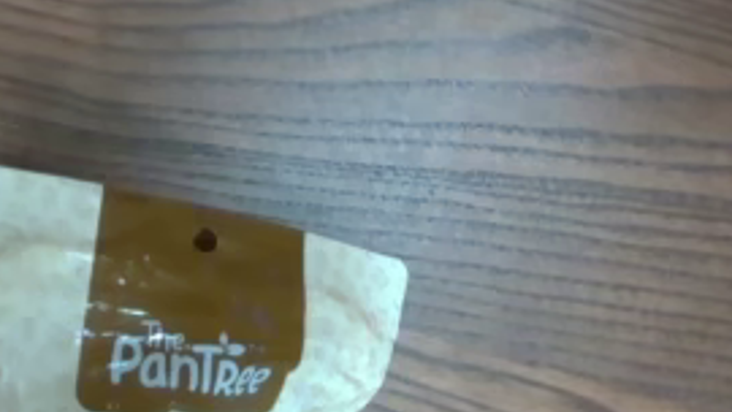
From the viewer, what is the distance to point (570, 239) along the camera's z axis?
324 mm

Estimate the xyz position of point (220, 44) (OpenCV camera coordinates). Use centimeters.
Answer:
(-5.0, -5.5, 29.8)

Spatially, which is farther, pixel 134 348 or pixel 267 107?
pixel 267 107

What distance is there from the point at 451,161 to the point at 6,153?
15.3cm

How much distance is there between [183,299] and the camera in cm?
25.3

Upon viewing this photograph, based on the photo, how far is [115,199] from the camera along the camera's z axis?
0.836ft

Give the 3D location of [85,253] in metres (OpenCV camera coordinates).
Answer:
(-0.080, 0.014, 0.244)

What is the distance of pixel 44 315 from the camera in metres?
0.236

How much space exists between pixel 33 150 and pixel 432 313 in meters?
0.149

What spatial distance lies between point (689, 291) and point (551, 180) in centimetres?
6.5

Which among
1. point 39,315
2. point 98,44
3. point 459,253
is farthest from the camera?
point 459,253

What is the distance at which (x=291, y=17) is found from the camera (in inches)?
11.92

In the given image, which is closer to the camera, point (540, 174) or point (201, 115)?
point (201, 115)

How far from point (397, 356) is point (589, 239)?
80mm

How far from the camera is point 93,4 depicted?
0.948 ft

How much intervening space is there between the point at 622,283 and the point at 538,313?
3.2 cm

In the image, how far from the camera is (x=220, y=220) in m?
0.273

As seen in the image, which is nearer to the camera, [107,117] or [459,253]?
[107,117]

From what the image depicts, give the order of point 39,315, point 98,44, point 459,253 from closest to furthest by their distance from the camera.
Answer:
point 39,315 → point 98,44 → point 459,253

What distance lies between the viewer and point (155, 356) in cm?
24.4

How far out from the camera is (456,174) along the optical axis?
31.6 cm

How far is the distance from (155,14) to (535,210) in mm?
148

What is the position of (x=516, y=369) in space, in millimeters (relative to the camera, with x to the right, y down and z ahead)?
(52, 58, 321)
